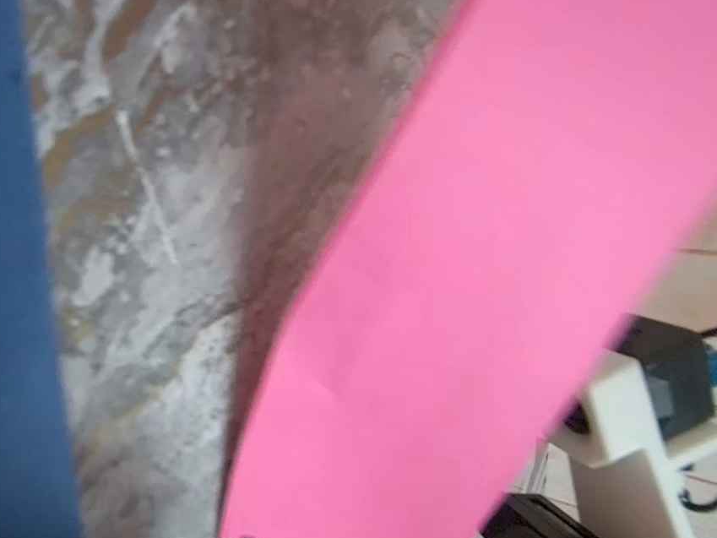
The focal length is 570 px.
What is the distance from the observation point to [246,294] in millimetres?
112

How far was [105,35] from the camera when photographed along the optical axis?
72mm

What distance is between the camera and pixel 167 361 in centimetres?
9.4

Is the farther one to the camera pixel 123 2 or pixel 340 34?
pixel 340 34

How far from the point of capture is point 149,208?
0.084 m

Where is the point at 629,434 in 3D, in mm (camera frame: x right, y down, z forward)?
(81, 48, 203)

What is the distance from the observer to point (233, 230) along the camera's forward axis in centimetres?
10.5

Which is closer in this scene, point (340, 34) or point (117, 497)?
point (117, 497)

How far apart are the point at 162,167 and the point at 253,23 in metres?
0.034

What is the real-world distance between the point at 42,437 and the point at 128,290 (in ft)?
0.075

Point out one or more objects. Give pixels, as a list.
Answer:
- paper (532, 165)

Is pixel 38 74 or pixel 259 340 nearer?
pixel 38 74

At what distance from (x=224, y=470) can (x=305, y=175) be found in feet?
0.201

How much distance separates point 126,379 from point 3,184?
3.6 cm

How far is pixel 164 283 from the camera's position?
0.090m

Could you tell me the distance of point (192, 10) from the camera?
87mm

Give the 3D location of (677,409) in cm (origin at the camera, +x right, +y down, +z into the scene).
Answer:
(9.7, 4.1, 20.9)

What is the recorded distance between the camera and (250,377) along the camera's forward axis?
11.8 cm
